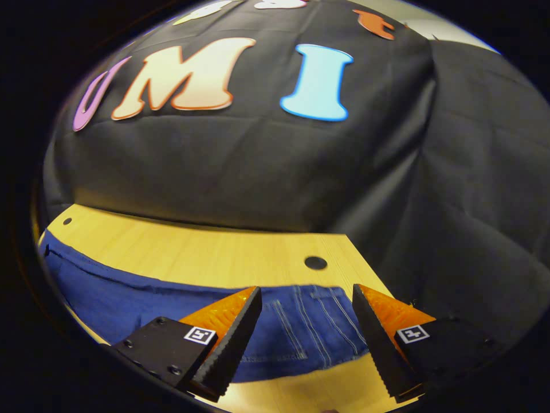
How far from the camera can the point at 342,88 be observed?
0.347 m

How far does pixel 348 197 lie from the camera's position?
50.6cm

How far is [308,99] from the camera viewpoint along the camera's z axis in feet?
1.182

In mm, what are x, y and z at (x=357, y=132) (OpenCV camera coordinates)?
(203, -221, 399)

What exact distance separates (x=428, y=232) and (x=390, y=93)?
1.770 ft

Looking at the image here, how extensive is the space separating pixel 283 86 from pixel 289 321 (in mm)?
536

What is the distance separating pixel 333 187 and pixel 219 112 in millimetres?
370

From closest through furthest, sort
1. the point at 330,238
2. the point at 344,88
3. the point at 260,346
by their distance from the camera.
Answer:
1. the point at 260,346
2. the point at 344,88
3. the point at 330,238

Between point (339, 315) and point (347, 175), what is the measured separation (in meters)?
0.390

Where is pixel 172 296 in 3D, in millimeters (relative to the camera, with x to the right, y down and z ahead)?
(-177, 160, 230)

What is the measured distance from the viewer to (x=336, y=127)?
0.392 metres

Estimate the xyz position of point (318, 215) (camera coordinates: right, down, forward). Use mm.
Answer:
(126, 29, 514)

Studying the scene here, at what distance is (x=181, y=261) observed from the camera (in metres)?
0.328

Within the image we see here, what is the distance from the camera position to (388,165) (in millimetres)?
470

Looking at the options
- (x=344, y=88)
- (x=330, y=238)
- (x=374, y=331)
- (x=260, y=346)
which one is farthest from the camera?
(x=330, y=238)

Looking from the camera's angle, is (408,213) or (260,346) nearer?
(260,346)

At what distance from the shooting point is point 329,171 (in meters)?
0.446

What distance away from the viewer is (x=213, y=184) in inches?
17.17

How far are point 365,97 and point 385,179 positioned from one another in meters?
0.300

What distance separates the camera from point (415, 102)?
14.03 inches

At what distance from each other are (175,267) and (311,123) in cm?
46.1

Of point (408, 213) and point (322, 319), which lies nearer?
point (322, 319)
